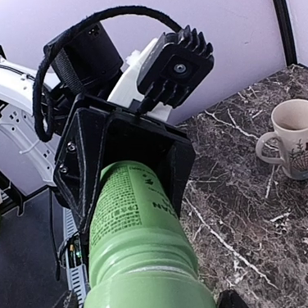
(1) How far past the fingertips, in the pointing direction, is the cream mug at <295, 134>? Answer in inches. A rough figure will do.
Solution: 13 inches
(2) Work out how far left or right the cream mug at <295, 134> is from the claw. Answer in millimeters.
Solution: 244 millimeters to the right
